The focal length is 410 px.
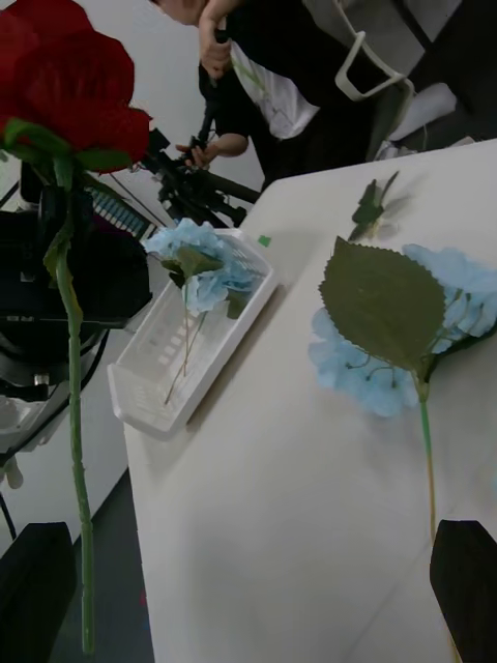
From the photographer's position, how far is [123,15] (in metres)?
2.01

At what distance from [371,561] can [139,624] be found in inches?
76.80

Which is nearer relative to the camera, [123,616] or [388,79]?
[388,79]

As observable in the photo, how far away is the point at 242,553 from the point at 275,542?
5.2 centimetres

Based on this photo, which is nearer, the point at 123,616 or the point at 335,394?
the point at 335,394

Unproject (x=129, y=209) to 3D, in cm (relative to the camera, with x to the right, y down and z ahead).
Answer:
(-60.6, -65.9, 217.3)

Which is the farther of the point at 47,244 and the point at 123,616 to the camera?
the point at 123,616

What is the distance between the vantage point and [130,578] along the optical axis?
2.06m

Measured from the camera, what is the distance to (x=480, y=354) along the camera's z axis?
343 millimetres

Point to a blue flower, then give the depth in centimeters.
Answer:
(202, 263), 72.2 centimeters

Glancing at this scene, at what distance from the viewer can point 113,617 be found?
198.8 cm

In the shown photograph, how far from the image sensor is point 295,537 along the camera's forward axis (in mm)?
396

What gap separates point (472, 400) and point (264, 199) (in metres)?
0.83

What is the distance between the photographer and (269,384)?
573 millimetres

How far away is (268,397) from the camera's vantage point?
1.829ft

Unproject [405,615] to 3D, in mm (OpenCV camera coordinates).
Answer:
(114, 199, 283)

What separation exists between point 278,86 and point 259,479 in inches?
53.59

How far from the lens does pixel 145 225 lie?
221.8 cm
